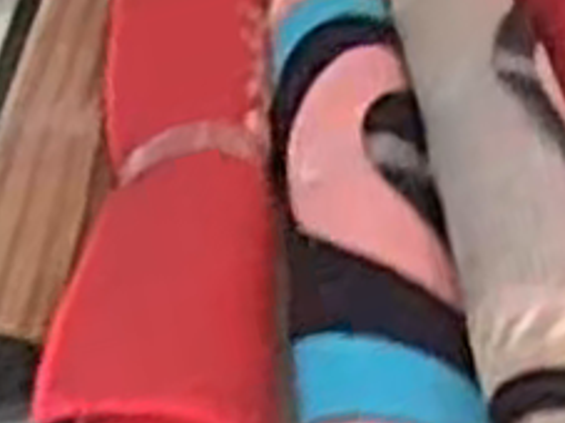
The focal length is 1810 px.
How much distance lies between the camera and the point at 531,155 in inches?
51.02

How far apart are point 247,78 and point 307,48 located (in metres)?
0.083

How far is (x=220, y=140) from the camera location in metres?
1.582

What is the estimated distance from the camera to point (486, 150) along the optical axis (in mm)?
1359

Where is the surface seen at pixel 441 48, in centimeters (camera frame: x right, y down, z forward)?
(14.0, -14.3, 159.3)

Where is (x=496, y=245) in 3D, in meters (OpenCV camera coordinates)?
(0.145, 0.023, 1.224)

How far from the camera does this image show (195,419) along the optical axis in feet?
3.704

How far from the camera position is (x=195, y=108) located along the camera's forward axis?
1.664 meters

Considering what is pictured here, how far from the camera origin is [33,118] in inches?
64.08

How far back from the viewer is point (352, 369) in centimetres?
117.7

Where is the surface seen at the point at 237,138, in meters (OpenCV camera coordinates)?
(-0.039, -0.064, 1.576)

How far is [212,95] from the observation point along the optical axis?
5.558 feet

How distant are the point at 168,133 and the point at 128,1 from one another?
1.061ft

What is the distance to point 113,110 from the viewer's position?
167.3 centimetres
